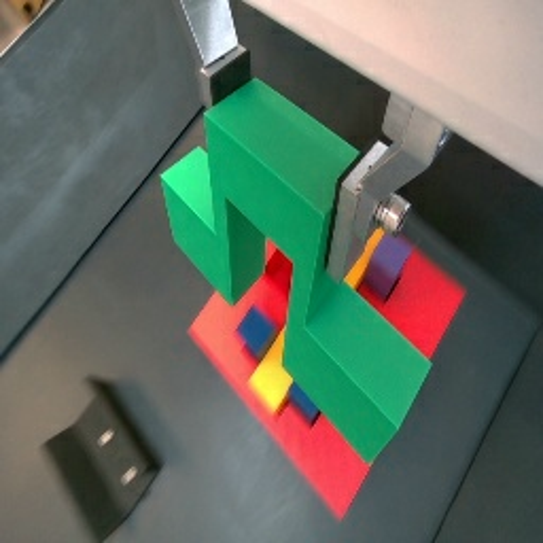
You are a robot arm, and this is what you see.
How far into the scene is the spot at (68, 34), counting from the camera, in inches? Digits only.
18.4
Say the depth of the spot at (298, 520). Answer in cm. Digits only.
38.3
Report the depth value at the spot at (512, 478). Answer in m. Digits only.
0.336
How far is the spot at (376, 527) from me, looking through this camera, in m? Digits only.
0.371
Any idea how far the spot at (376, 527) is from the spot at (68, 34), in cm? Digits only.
63.0
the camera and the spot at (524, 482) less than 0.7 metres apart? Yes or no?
yes
